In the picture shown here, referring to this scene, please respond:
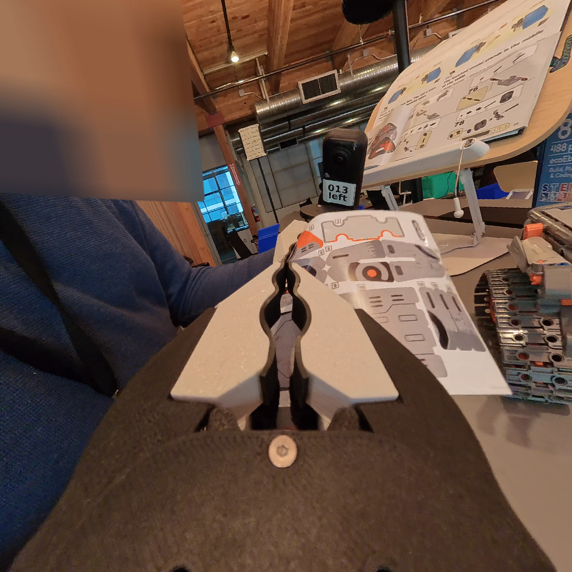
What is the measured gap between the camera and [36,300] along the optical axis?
182 millimetres

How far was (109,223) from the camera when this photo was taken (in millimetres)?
262

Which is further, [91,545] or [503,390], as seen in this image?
[503,390]

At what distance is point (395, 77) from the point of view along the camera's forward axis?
4.43m

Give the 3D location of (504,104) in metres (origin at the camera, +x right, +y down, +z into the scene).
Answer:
(0.277, -0.229, 0.304)

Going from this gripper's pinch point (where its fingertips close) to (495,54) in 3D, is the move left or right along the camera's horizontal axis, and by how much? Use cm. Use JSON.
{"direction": "right", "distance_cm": 29.7}

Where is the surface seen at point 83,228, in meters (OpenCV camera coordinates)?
(-0.194, -0.056, 0.230)

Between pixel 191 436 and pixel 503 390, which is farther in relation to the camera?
pixel 503 390

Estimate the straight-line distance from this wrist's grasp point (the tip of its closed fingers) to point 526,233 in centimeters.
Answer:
18.4

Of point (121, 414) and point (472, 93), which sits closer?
point (121, 414)

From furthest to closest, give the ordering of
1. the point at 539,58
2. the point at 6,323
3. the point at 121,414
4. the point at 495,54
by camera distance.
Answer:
the point at 495,54, the point at 539,58, the point at 6,323, the point at 121,414

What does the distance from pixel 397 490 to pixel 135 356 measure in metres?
0.27

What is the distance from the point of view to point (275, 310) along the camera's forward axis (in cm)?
10.6

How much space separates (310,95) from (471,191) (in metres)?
4.94

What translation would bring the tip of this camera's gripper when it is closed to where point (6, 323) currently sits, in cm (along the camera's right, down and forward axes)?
(-19.3, 4.0, 1.3)

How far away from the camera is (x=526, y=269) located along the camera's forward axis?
163 millimetres

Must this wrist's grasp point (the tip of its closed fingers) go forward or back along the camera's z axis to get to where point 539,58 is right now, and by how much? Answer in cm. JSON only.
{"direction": "forward", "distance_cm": 13.4}

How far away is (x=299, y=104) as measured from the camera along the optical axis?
4312mm

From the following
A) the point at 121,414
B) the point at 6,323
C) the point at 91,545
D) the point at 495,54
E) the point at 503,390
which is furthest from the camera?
the point at 495,54

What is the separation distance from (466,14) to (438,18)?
156.7cm

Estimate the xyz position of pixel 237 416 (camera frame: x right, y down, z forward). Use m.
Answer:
(-0.014, 0.038, 0.070)

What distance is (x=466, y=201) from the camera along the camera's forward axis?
73.3cm

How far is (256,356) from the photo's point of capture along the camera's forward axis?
2.95 inches

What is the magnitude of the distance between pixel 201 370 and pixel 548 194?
497 millimetres

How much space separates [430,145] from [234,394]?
457 millimetres

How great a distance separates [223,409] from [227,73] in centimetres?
566.4

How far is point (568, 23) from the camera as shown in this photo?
0.28 m
